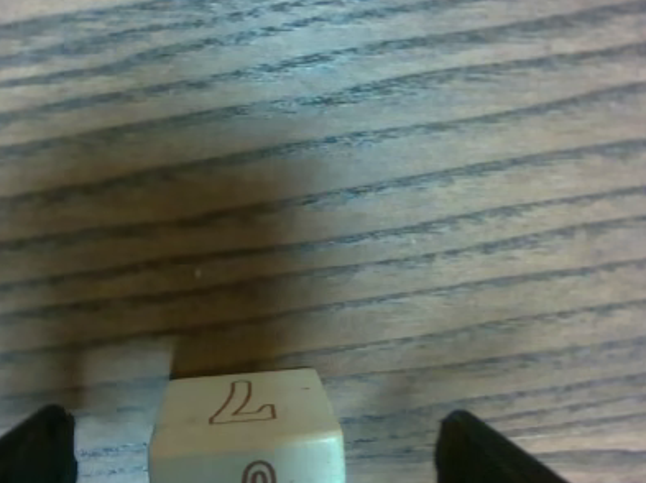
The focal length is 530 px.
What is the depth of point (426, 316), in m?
0.111
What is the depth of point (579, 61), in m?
0.107
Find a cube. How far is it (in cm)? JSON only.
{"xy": [247, 442], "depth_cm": 8.1}
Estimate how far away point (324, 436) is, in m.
0.082
